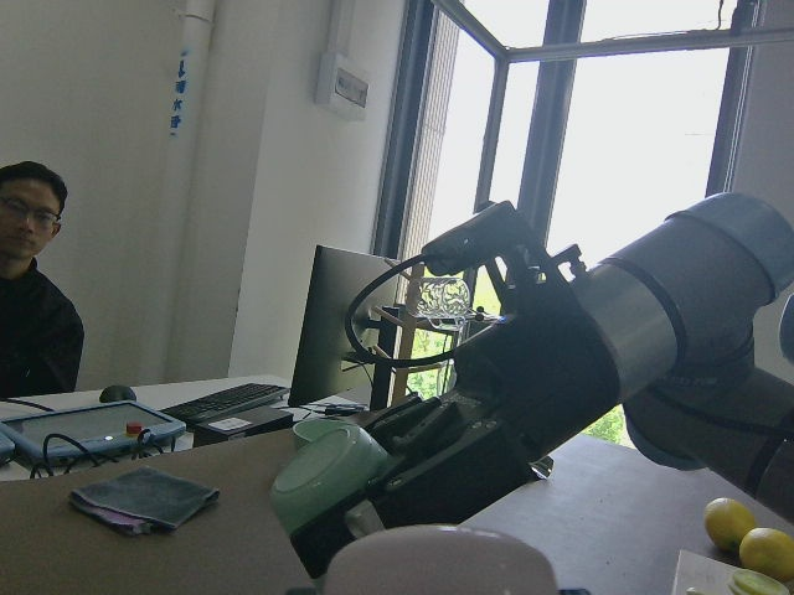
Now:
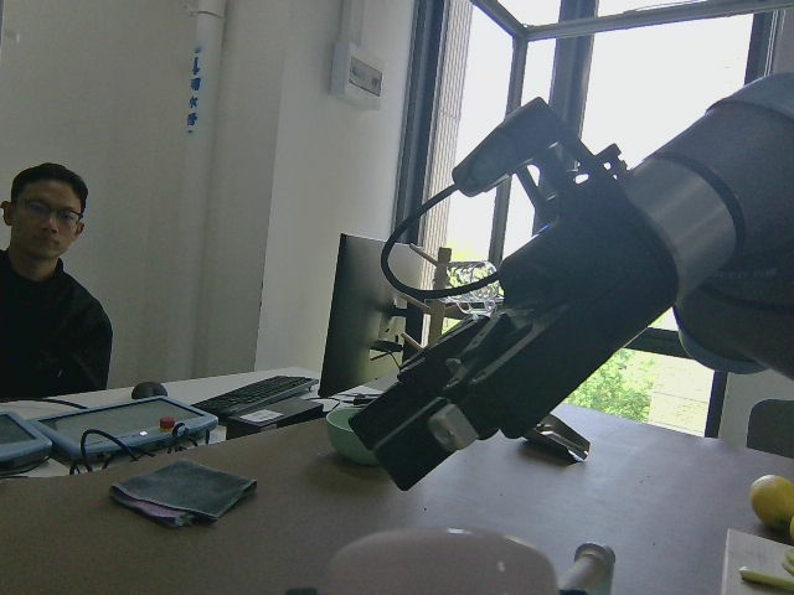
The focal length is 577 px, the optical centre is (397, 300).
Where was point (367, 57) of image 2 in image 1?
[354, 69]
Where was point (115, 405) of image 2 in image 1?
[82, 409]
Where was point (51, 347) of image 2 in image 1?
[19, 347]
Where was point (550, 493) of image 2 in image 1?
[510, 510]
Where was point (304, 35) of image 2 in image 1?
[291, 44]
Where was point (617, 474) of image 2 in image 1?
[578, 492]
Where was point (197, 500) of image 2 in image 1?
[158, 508]
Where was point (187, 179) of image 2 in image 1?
[168, 181]
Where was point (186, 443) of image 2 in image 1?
[151, 449]
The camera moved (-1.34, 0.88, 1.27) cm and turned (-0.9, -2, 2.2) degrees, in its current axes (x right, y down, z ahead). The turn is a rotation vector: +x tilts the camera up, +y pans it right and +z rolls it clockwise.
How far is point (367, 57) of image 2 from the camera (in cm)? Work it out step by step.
Match in image 1: (354, 69)
Lens distortion: small
With the camera's turn undone = (354, 69) rotated by (0.9, 2, -2.2) degrees = (365, 60)
Disparity in y = 60 - 57 = 3 px, too small to triangulate
Depth by eye ≈ 272.7 cm
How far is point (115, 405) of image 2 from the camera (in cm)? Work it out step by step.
Match in image 1: (82, 409)
Lens distortion: small
With the camera's turn undone = (82, 409) rotated by (0.9, 2, -2.2) degrees = (113, 409)
Disparity in y = 409 - 405 = 4 px, too small to triangulate
Depth by eye ≈ 124.2 cm
